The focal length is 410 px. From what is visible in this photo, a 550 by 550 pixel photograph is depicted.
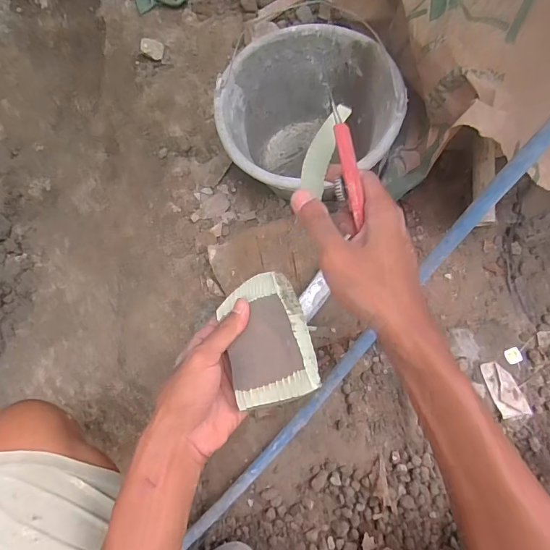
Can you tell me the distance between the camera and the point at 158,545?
0.314m

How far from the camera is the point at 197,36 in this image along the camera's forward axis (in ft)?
2.682

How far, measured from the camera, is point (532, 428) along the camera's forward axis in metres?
0.630

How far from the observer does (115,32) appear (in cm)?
81.6

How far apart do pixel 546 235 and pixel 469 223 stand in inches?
16.14

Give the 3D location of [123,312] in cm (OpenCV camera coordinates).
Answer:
(-24.8, 6.1, 67.2)

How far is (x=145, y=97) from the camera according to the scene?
2.517 feet

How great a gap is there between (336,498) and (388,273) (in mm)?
451

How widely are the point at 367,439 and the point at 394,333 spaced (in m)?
0.406

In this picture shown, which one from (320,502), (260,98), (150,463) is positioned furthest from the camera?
(260,98)

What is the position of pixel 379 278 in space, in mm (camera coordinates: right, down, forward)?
(74, 2, 293)

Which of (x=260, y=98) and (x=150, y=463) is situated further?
(x=260, y=98)

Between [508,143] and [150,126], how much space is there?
584 mm

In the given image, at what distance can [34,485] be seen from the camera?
1.104ft

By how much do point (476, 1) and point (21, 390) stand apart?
2.714ft

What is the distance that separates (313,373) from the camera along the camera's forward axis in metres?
0.329

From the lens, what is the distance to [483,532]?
269 millimetres

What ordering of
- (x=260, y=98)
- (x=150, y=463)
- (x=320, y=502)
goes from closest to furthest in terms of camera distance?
(x=150, y=463) < (x=320, y=502) < (x=260, y=98)

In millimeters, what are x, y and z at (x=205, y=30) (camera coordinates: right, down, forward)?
(-138, -490, 823)

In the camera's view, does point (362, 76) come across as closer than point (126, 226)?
Yes

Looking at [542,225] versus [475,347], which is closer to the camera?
[475,347]

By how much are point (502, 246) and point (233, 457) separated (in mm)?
571

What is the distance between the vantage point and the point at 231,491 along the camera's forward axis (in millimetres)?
585
